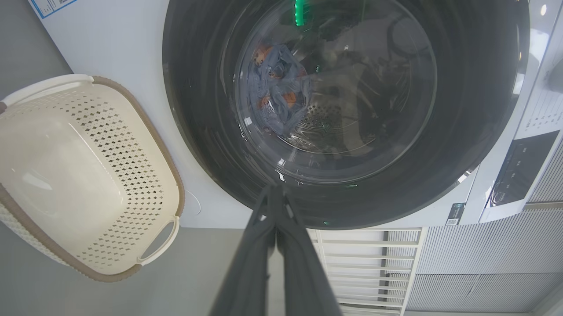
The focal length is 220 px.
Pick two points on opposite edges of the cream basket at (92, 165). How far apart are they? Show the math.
Physical size ~ 28.0 cm
Edge pixels: (92, 77), (92, 278)
Size in pixels = 278 - 77 = 201 px
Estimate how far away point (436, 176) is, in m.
0.318
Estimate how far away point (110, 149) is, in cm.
41.2
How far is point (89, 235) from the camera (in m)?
0.377
